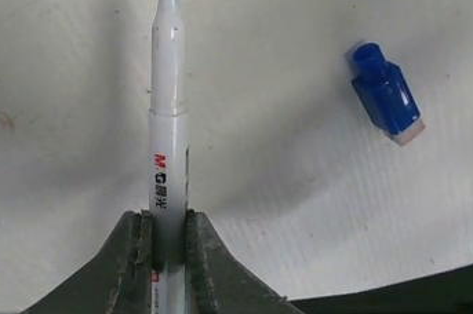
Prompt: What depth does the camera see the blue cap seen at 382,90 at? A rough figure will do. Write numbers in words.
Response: Eighteen centimetres

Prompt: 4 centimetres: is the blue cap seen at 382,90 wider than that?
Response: No

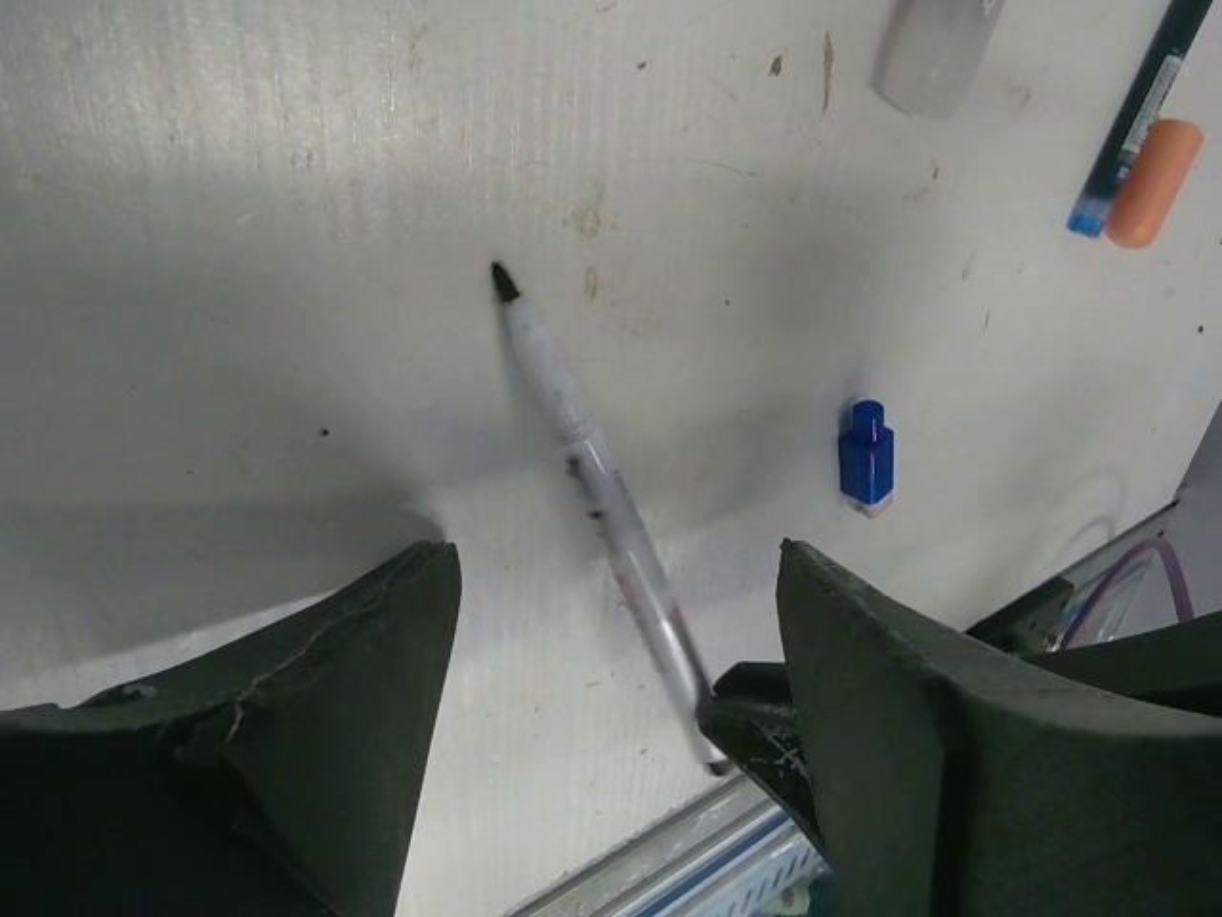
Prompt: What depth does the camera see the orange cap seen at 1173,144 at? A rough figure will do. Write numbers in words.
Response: Twenty-five centimetres

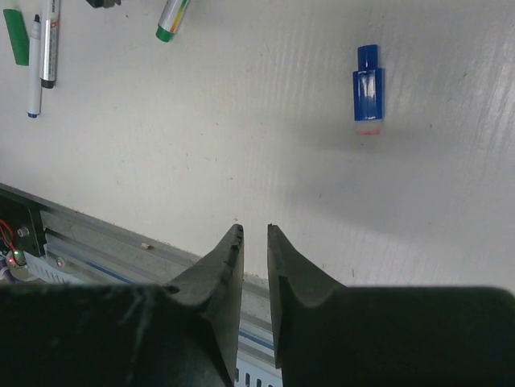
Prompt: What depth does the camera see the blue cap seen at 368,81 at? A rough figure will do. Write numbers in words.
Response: Fourteen centimetres

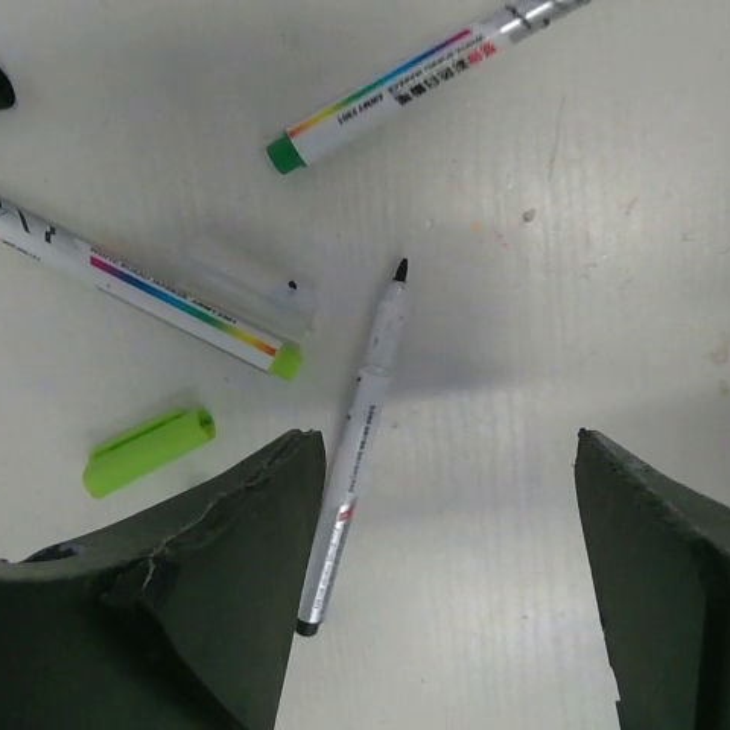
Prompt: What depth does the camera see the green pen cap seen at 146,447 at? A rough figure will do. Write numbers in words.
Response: Eighteen centimetres

